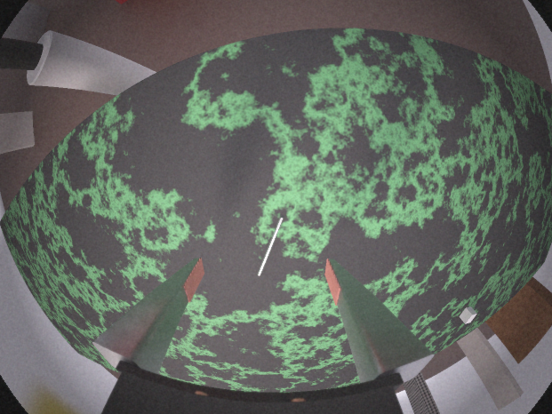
The spot at pixel column 433, row 107 is at a depth of 13.6 cm.
The cube seen at column 468, row 314 is at a depth of 21.9 cm.
The spot at pixel column 472, row 91 is at a depth of 12.3 cm.
The spot at pixel column 220, row 263 is at a depth of 18.8 cm.
The spot at pixel column 408, row 78 is at a depth of 12.9 cm.
